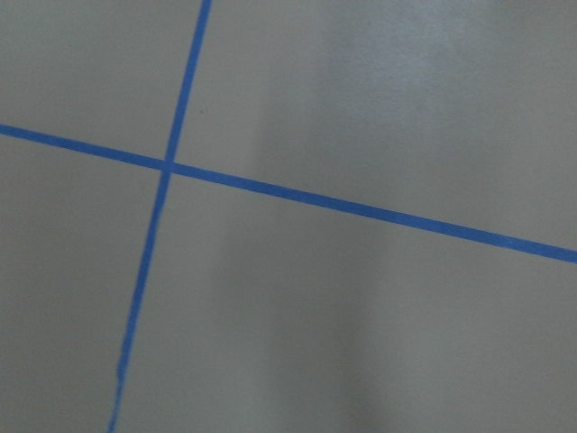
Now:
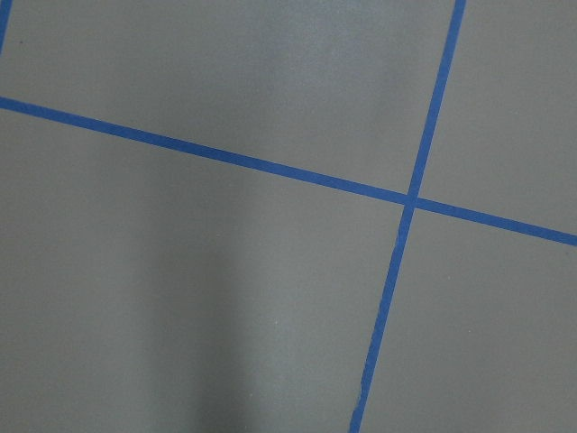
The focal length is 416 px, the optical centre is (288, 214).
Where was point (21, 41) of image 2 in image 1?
[202, 112]
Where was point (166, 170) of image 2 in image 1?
[342, 234]
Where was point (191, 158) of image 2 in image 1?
[369, 221]
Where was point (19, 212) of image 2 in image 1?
[195, 277]
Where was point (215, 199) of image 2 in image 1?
[394, 265]
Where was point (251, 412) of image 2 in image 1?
out of view
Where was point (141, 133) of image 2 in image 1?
[317, 196]
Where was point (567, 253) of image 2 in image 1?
out of view
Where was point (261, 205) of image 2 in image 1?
[447, 272]
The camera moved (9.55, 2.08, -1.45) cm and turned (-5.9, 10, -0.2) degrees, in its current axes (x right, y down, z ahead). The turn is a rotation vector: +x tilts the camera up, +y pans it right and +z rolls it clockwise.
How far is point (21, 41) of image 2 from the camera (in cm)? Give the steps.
Same point in image 1: (202, 112)
Lens distortion: small
Corrected for the turn = (202, 112) rotated by (5.9, -10, 0.2) degrees = (119, 58)
Disparity in x = 119 - 21 = 98 px
Pixels from centre = 119 - 288 = -169 px
Depth = (focal length * move right - pixels from centre * move ahead) / disparity = (416 * 9.55 - (-169) * (-1.45)) / 98 = (3972.8 - 245.05) / 98 = 3727.75 / 98 = 38.0 cm
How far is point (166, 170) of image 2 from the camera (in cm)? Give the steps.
Same point in image 1: (342, 234)
Lens distortion: small
Corrected for the turn = (342, 234) rotated by (5.9, -10, 0.2) degrees = (269, 191)
Disparity in x = 269 - 166 = 103 px
Pixels from centre = 269 - 288 = -19 px
Depth = (focal length * move right - pixels from centre * move ahead) / disparity = (416 * 9.55 - (-19) * (-1.45)) / 103 = (3972.8 - 27.55) / 103 = 3945.25 / 103 = 38.3 cm
